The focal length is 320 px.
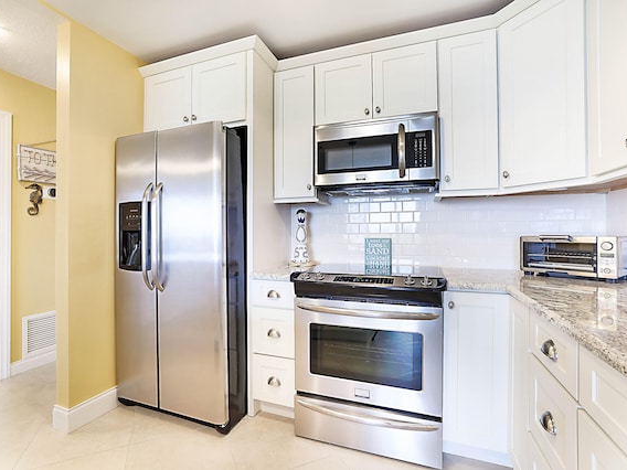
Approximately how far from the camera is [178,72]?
2264mm

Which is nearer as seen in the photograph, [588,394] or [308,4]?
[588,394]

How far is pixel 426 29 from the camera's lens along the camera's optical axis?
6.61 feet

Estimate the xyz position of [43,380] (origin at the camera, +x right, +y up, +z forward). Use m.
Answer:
(-2.18, -1.17, 2.53)

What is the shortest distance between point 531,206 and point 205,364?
2.25 m

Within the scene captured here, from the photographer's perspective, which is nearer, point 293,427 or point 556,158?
point 556,158

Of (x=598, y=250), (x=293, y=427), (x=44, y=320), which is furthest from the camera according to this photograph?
(x=44, y=320)

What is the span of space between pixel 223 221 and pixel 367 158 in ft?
3.17

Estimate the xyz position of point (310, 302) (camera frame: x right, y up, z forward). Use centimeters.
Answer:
(-2, -39, 184)

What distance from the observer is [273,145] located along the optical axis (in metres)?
2.32

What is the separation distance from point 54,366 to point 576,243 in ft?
13.2

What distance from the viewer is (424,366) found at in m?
1.64

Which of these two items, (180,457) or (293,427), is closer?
(180,457)

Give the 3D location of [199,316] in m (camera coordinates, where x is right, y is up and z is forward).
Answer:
(-0.68, -0.48, 1.89)

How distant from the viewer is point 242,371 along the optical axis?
2.02 meters

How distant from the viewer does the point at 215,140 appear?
6.06 ft

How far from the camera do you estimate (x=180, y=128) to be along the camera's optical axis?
1.95 meters

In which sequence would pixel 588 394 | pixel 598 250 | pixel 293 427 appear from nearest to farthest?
1. pixel 588 394
2. pixel 598 250
3. pixel 293 427

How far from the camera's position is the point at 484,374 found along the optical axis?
5.38 feet

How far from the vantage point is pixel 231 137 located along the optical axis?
6.41ft

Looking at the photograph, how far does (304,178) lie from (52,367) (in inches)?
110

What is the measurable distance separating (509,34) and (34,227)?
12.5ft

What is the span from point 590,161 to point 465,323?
960 mm
